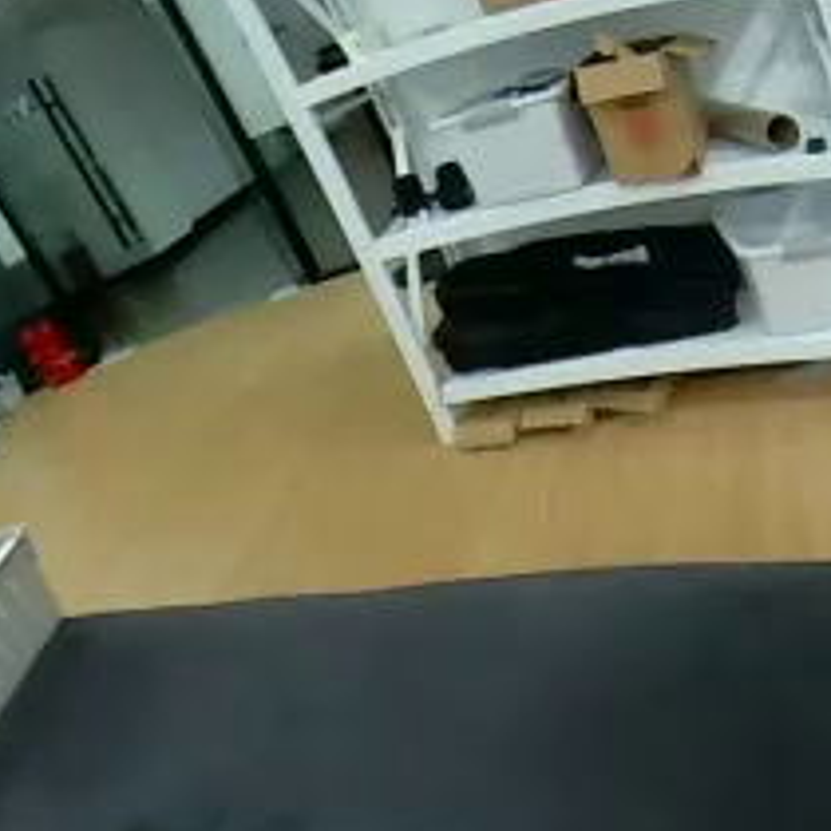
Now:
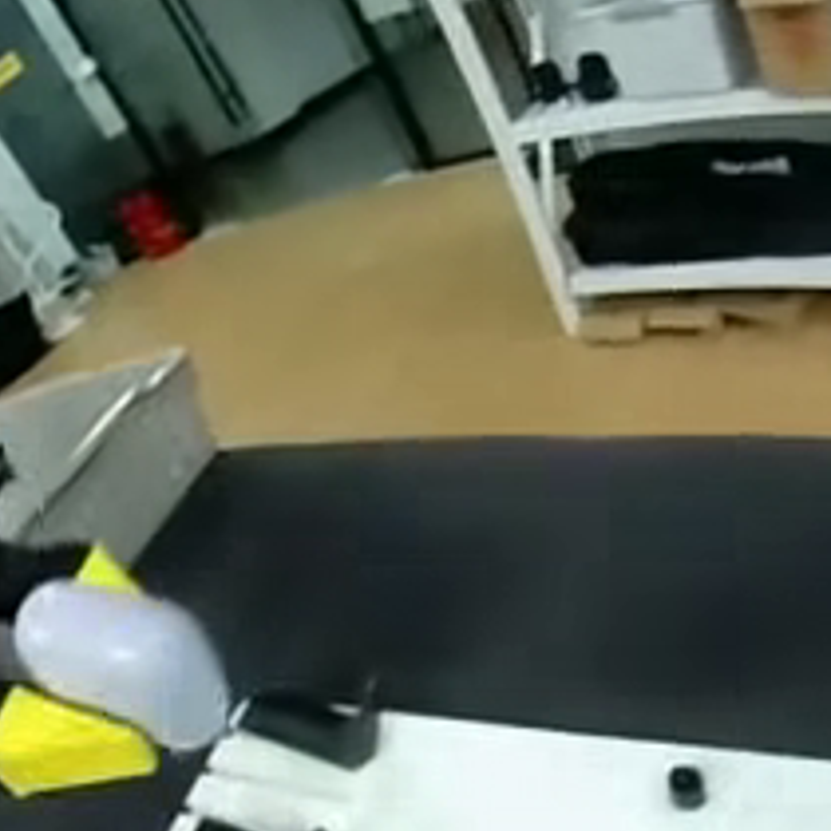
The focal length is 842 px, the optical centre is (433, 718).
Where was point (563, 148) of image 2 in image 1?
[431, 258]
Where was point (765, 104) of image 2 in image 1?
[617, 196]
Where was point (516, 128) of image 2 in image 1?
[380, 244]
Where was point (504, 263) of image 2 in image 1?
[383, 374]
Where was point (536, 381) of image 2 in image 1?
[413, 497]
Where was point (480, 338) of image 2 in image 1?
[362, 454]
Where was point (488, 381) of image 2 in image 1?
[369, 498]
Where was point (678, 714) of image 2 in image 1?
out of view
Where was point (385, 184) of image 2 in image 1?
[273, 299]
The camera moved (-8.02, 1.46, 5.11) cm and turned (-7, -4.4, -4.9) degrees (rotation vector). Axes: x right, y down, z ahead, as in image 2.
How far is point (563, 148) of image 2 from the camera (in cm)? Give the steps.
Same point in image 1: (431, 258)
Lens distortion: too large to triangulate
Depth by eye ≈ 189.4 cm
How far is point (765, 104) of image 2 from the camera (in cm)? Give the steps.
Same point in image 1: (617, 196)
Lens distortion: too large to triangulate
Depth by eye ≈ 120.3 cm
